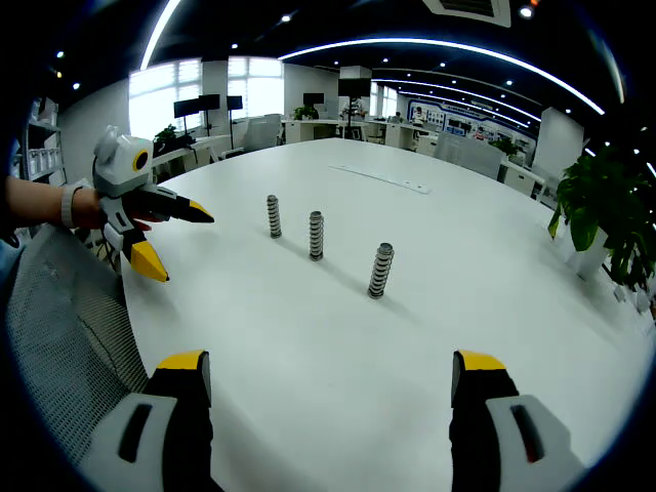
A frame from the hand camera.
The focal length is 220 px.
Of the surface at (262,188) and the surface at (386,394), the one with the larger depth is the surface at (262,188).
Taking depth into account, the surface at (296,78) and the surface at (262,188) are 5.84 m apart.
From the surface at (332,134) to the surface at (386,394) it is 4.85 m.
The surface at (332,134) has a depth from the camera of 4.18 m.
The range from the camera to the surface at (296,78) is 4.19 m.
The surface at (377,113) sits 6.15 m from the camera.
